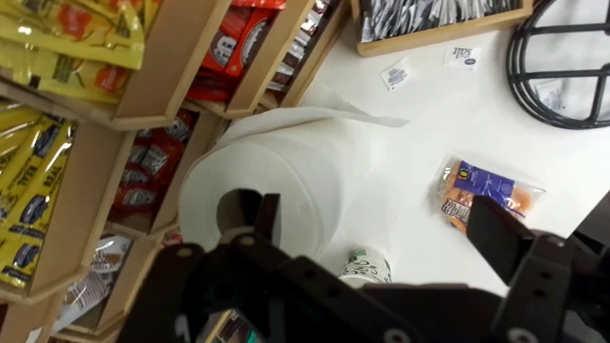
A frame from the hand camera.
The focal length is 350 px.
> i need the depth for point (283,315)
Approximately 98 mm
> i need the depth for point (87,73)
Approximately 198 mm
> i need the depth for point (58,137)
Approximately 248 mm
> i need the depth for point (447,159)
Approximately 449 mm
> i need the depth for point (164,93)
Approximately 233 mm
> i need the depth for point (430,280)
Approximately 487 mm
